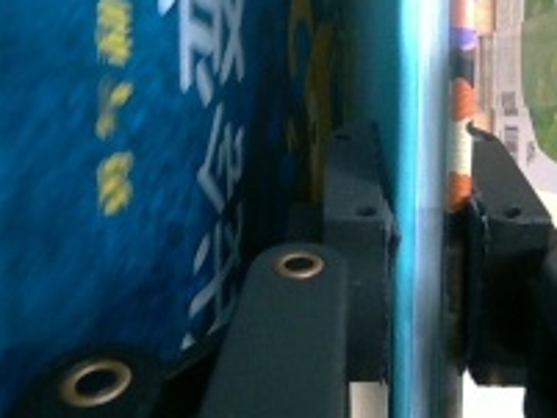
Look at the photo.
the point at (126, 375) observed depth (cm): 6.5
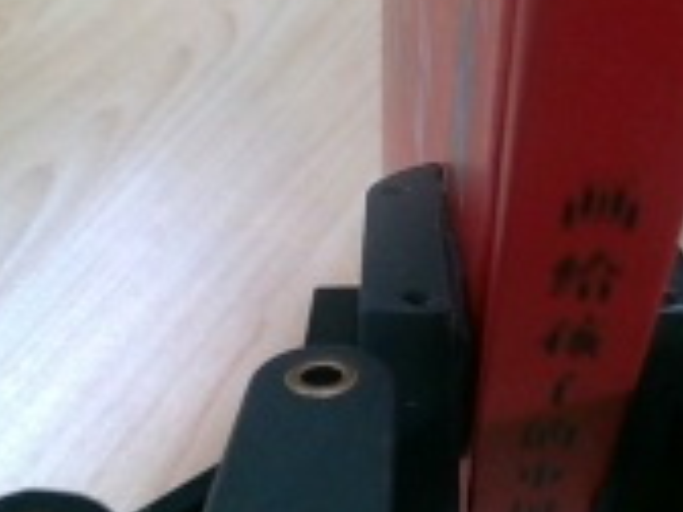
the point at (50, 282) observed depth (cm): 30.0
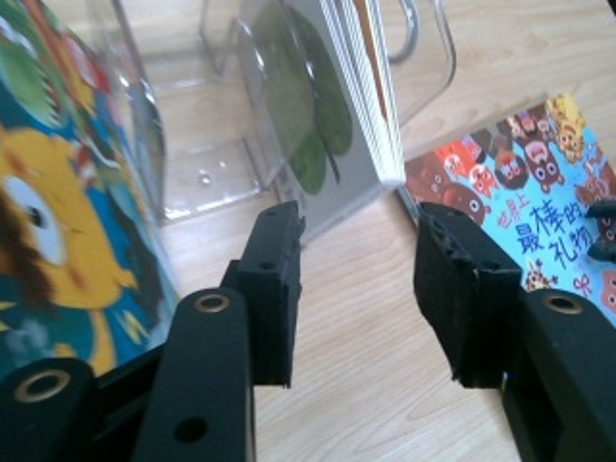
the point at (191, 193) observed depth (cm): 30.4
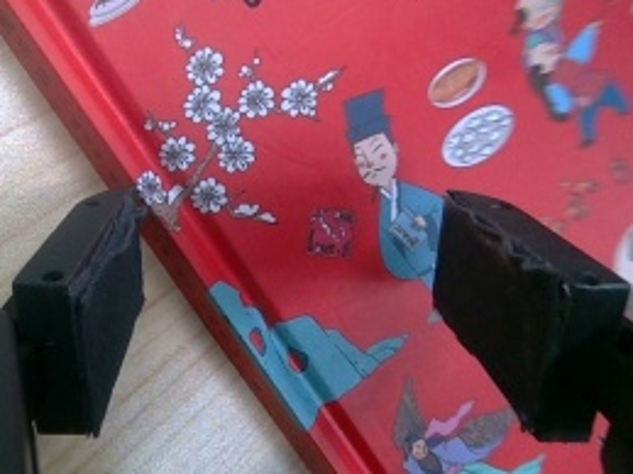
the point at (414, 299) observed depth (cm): 11.8
